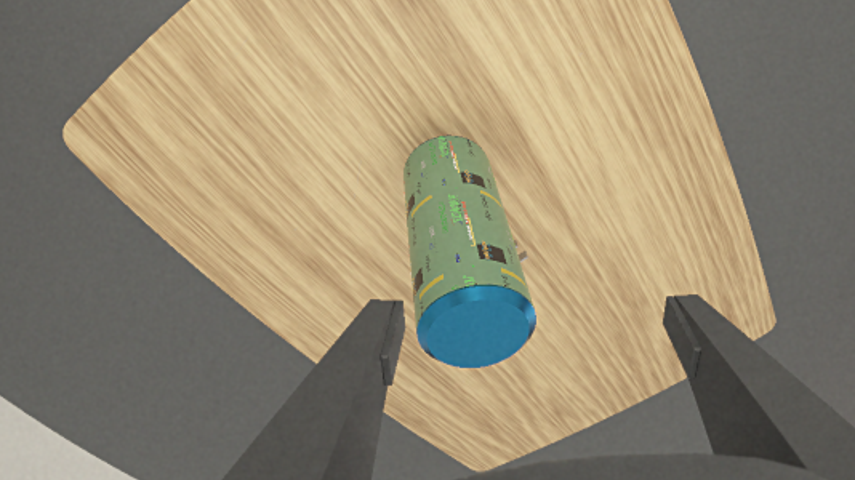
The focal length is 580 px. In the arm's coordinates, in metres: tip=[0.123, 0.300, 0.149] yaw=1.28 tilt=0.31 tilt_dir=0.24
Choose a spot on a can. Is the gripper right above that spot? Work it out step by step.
Can: pixel (463, 258)
Going straight down, the gripper lands at: (446, 24)
Offset right in the image ≈ -0.007 m (measured parallel to the ground, though from here the point appears right of the landing spot)
Offset up in the image ≈ -0.066 m
Image right, in the arm's axes = (cos(yaw), sin(yaw)) = (cos(1.28), sin(1.28)) = (0.287, 0.958)
Image up, in the arm's axes = (-sin(yaw), cos(yaw)) = (-0.958, 0.287)
Move = offset right × image right + offset up × image up = -0.007 × (0.287, 0.958) + (-0.066) × (-0.958, 0.287) = (0.061, -0.026) m
Goal = tip + move = (0.123, 0.300) + (0.061, -0.026) = (0.184, 0.274) m
Distance to move = √(0.061² + (-0.026)²) = 0.066 m
Lined up (within 0.02 m)? 0.066 ≥ 0.02, so no
